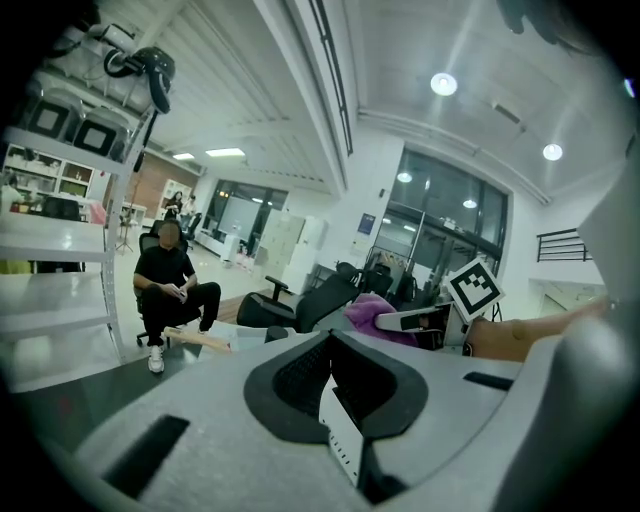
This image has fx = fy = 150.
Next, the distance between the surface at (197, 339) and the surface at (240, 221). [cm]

The distance is about 483.2cm.

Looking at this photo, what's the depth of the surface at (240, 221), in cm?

Around 427.0cm.

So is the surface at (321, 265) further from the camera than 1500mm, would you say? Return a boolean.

True

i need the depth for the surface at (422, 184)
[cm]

Maybe 331.2cm.

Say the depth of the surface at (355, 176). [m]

The depth is 3.383m.

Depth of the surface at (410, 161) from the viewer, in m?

3.373m.

